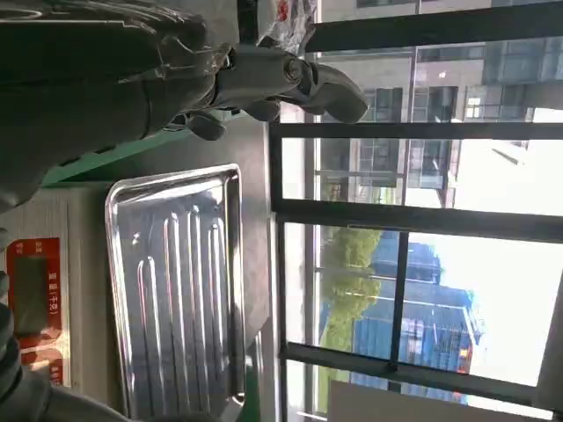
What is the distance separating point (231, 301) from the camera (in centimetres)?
56.9

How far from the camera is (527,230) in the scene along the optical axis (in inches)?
99.94

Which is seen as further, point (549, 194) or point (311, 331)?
point (311, 331)

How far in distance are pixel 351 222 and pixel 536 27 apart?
5.471 feet

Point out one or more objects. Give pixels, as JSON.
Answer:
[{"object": "steel tray", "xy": [179, 291]}]

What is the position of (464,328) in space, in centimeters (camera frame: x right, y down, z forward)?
(142.1, 91.3, 295.3)

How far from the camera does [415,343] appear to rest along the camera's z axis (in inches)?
123.82

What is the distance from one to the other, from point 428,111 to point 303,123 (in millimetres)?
883

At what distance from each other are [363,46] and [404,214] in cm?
124.2

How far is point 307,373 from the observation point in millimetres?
3561

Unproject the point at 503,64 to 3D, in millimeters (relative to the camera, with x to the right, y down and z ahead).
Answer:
(1419, -937, 2444)

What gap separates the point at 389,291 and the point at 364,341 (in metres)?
0.546

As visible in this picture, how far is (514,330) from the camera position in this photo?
9.227 ft

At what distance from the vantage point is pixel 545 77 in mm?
2382

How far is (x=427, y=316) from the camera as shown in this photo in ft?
10.017

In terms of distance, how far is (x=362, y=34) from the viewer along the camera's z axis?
2.577 m
